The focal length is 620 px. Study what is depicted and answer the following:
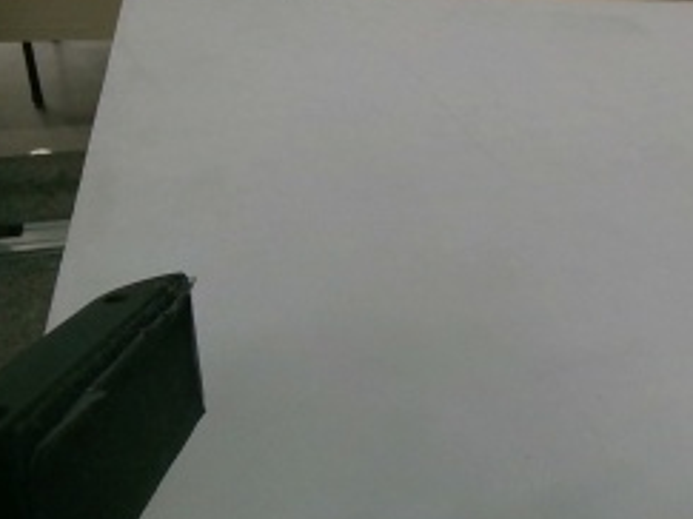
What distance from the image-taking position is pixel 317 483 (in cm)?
15.4

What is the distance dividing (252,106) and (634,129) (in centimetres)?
18.7

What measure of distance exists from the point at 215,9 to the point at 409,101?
153mm

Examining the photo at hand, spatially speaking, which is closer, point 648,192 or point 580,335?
point 580,335

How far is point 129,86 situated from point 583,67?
9.73 inches

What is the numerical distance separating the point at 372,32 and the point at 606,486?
30.0cm

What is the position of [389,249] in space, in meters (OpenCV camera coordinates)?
(0.016, -0.004, 0.222)

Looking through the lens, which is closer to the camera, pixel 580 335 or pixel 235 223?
pixel 580 335

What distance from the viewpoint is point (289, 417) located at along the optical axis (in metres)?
0.17

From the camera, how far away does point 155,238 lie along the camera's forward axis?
222mm

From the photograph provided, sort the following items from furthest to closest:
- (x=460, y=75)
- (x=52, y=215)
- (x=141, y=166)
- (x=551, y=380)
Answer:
(x=52, y=215)
(x=460, y=75)
(x=141, y=166)
(x=551, y=380)

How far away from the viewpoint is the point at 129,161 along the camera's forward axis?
0.26 meters

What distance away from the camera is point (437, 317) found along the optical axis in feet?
0.64

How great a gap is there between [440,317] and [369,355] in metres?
0.03

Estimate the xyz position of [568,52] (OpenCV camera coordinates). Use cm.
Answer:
(13.8, -12.8, 36.7)

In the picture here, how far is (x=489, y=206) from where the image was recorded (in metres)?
0.24

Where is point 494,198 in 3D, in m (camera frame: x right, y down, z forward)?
(0.061, -0.025, 0.246)

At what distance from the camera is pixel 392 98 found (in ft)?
1.02

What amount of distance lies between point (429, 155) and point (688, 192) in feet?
0.38

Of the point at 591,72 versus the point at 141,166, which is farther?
the point at 591,72

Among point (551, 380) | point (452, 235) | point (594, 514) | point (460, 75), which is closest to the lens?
point (594, 514)

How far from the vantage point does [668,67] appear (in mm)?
357

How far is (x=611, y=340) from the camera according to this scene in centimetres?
19.0
